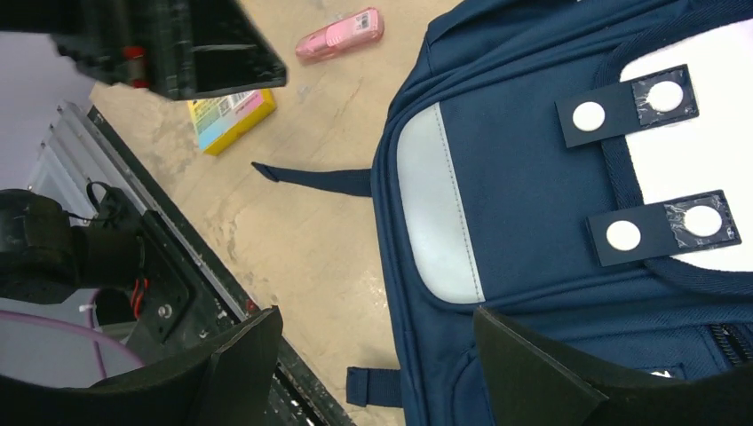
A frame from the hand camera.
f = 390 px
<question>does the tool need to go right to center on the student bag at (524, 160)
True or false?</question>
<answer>true</answer>
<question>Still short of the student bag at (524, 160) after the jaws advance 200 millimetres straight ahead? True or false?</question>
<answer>false</answer>
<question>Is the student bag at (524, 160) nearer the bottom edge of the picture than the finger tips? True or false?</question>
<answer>false</answer>
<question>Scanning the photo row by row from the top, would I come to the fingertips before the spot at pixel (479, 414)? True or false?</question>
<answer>true</answer>
